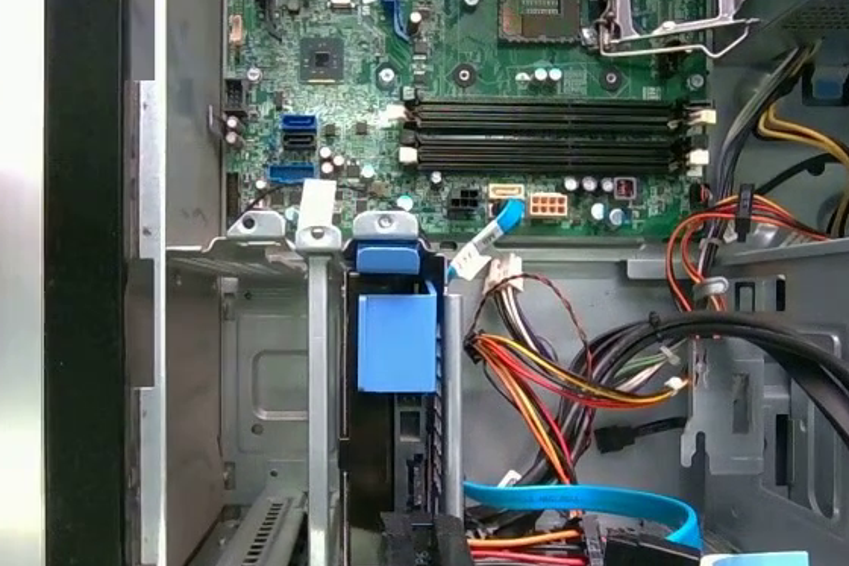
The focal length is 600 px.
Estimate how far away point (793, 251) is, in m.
0.23
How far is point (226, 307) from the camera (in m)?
0.31
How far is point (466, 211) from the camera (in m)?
0.30
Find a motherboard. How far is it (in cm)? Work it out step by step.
Pixel: (426, 72)
Edge pixels: (225, 86), (705, 86)
Apparent size = 705 - 225 = 480 px
Physical size ~ 24.1 cm
Distance from the camera = focal length * physical size / apparent size = 600 * 24.1 / 480 = 30.1 cm
